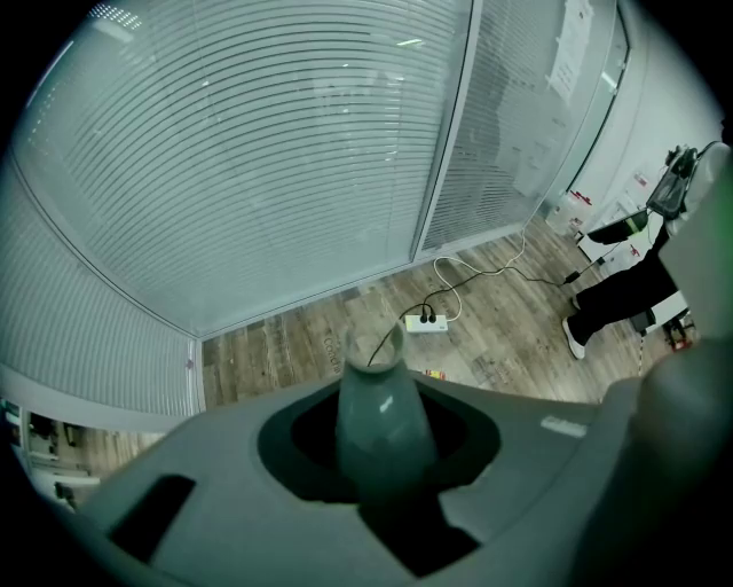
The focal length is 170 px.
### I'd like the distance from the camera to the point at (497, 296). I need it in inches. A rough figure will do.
36 inches.

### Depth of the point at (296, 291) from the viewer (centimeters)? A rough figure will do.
83 centimeters.

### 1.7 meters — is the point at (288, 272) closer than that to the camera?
Yes.

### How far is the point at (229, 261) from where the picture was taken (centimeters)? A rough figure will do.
53 centimeters.

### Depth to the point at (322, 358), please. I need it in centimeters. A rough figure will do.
73 centimeters.

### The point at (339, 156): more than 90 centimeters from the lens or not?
No.

